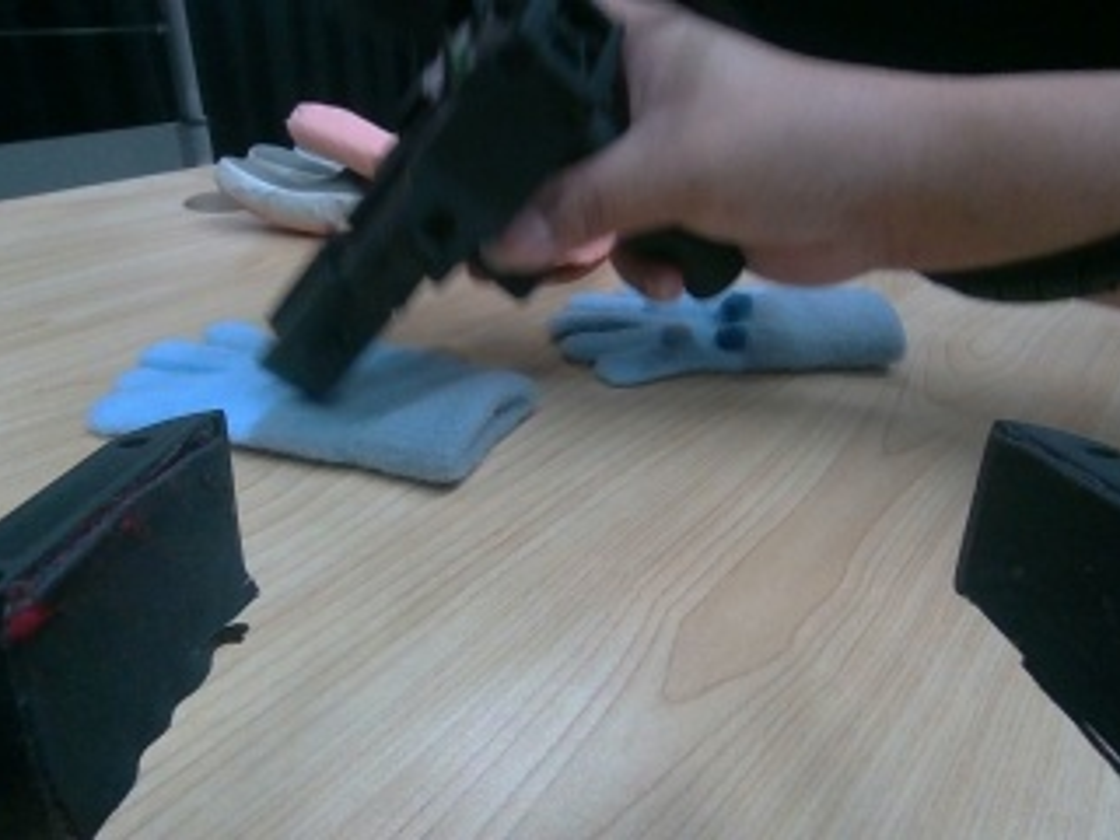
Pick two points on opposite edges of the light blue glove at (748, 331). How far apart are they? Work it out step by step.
True size ≈ 13.0 cm
Opposite edges: (558, 340), (901, 325)
Apparent size = √((901 - 558)² + (340 - 325)²) = 343 px
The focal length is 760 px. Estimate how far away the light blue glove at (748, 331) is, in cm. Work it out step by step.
Depth = focal length × true size / apparent size = 760 × 13.0 / 343 = 28.8 cm
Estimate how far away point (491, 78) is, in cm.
18.4
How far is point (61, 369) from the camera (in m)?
0.270
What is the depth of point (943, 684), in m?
0.165
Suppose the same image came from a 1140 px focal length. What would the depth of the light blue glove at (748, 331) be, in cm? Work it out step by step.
Depth = focal length × true size / apparent size = 1140 × 13.0 / 343 = 43.2 cm
